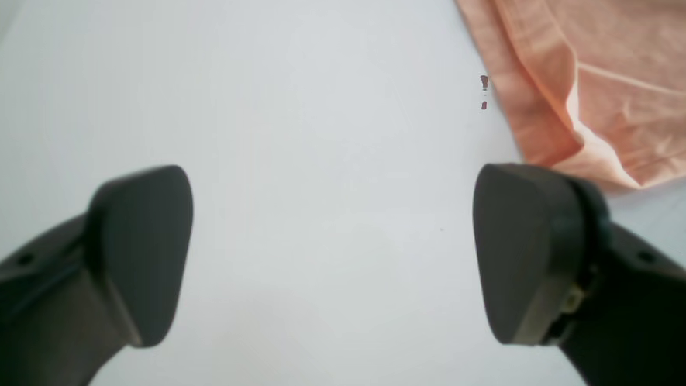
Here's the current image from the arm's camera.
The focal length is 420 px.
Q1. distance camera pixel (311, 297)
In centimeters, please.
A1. About 21.0 cm.

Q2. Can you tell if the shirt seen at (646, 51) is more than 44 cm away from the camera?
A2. No.

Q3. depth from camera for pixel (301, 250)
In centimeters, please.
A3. About 22.4 cm.

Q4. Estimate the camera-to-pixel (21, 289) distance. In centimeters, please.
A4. About 6.0 cm.

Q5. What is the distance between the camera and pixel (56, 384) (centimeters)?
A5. About 6.6 cm.

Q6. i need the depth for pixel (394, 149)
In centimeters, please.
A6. About 23.4 cm.

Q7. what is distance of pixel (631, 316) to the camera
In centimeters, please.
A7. About 6.2 cm.

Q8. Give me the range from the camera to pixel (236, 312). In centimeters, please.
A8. About 22.0 cm.

